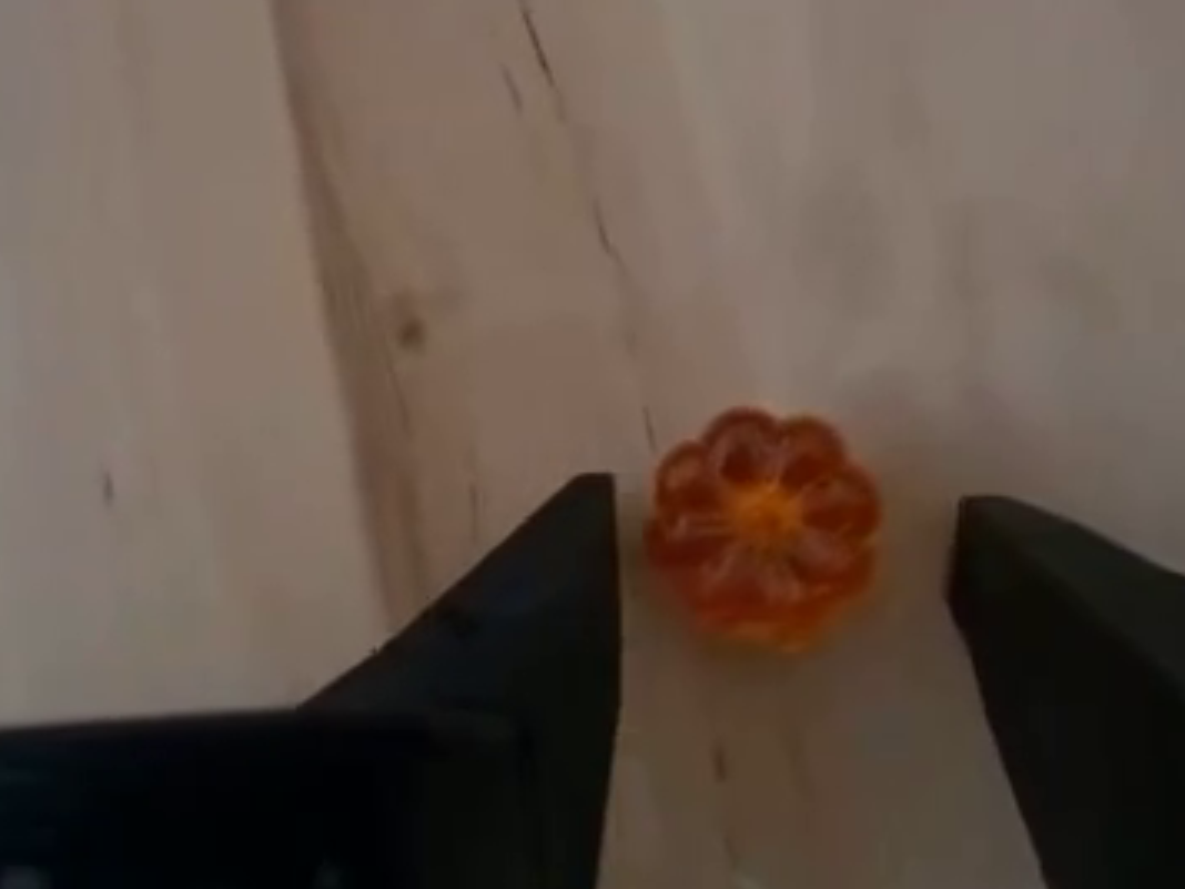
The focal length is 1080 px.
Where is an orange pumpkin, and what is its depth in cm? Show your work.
Pixel: (767, 507)
Edges: (748, 642), (778, 417)
Size in the image = sqrt((778 - 748)^2 + (642 - 417)^2) = 227 px
True size ≈ 2.2 cm
Distance = focal length * true size / size in the image = 1080 * 2.2 / 227 = 10.5 cm
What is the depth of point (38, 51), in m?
0.131
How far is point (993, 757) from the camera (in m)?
0.105
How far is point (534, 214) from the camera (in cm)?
12.0
